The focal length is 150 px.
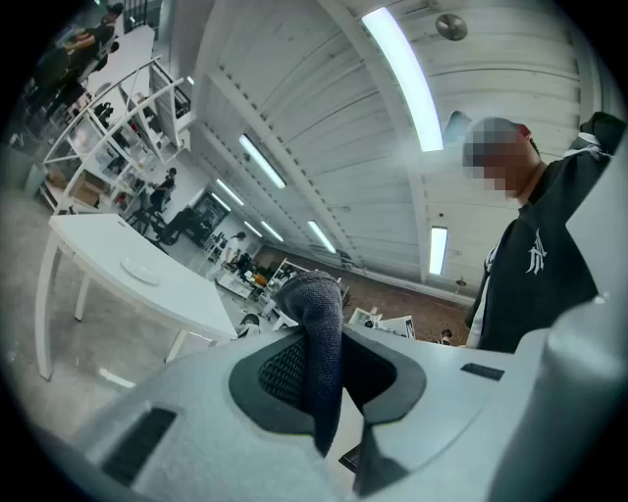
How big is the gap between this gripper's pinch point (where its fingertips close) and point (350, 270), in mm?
5007

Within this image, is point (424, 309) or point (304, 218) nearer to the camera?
point (424, 309)

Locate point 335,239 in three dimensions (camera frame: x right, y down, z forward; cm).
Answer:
(49.3, -34.7, 446.9)

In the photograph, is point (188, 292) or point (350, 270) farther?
point (350, 270)

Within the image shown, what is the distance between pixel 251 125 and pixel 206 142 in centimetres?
289.3

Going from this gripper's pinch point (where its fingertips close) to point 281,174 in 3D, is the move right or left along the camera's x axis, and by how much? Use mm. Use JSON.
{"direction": "left", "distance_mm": 870}

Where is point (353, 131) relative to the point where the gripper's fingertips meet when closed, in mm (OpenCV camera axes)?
(439, -1588, 1475)

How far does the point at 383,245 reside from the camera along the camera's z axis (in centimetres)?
341.4

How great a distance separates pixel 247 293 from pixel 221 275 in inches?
38.84

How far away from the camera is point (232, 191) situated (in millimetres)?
4631

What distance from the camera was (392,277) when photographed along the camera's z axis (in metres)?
3.798

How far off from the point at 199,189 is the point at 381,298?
761.7cm

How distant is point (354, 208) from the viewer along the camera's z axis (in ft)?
9.497

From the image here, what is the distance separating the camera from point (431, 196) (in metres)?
1.718

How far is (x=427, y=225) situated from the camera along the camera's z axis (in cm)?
216.6

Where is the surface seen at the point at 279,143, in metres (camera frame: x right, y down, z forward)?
(-0.718, -1.952, 2.307)

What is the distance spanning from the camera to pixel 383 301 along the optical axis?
3931mm

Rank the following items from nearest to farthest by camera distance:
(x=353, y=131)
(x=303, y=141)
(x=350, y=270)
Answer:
(x=353, y=131) < (x=303, y=141) < (x=350, y=270)

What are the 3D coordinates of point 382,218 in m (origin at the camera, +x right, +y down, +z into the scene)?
(1.208, -0.631, 2.682)

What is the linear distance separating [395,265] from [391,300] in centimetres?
100.3

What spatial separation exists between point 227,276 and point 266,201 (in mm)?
2729

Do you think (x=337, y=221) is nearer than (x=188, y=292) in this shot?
No

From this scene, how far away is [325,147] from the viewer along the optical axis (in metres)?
2.027

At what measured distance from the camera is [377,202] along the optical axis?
7.959 feet

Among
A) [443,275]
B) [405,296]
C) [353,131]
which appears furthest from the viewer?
[405,296]

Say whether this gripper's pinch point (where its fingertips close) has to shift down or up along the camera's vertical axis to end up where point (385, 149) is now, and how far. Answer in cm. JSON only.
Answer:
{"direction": "up", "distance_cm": 134.4}

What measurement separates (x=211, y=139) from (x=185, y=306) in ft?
15.317
